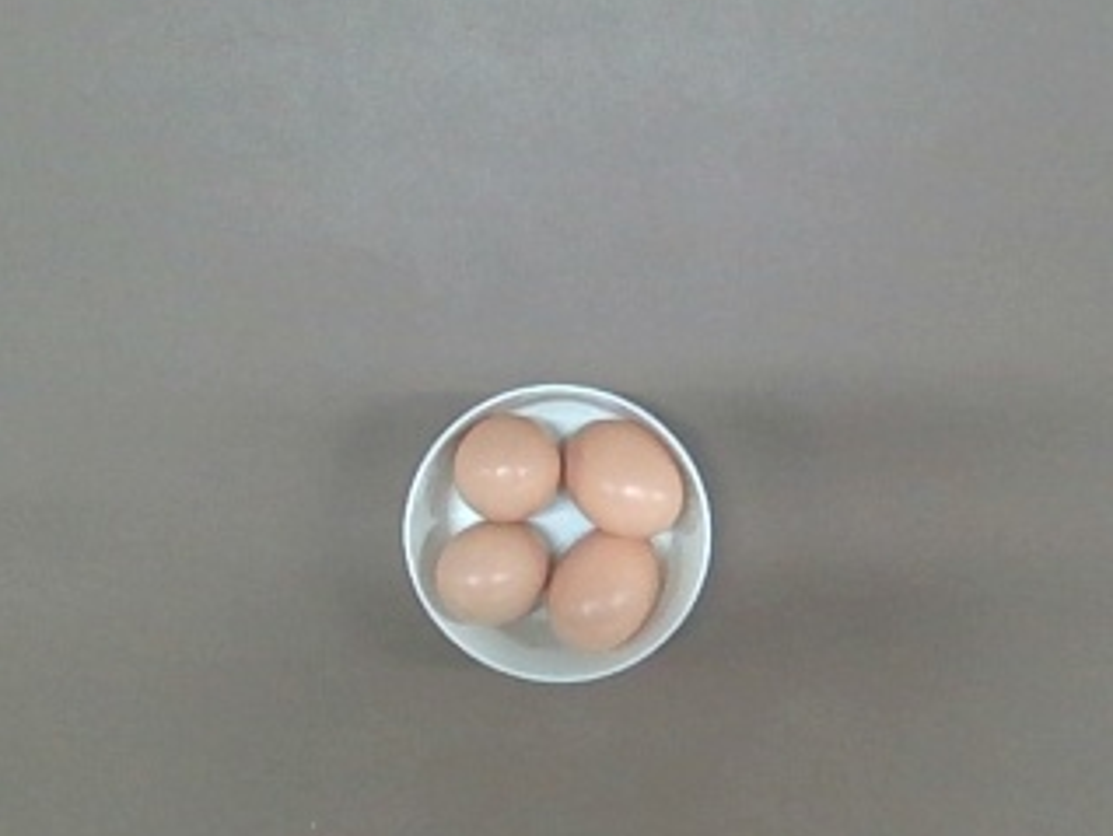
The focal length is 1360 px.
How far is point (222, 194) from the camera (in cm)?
55.2
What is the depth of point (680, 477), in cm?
52.9
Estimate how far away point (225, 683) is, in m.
0.58
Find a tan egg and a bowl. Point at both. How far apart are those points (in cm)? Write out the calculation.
Tan egg: pixel (607, 575), depth ≈ 53.0 cm
Bowl: pixel (523, 652), depth ≈ 53.8 cm
Difference across the image ≈ 4.6 cm
Depth difference = 53.8 - 53.0 = 0.8 cm
Distance = √(difference across the image² + depth difference²) = √(4.6² + 0.8²) = 4.7 cm
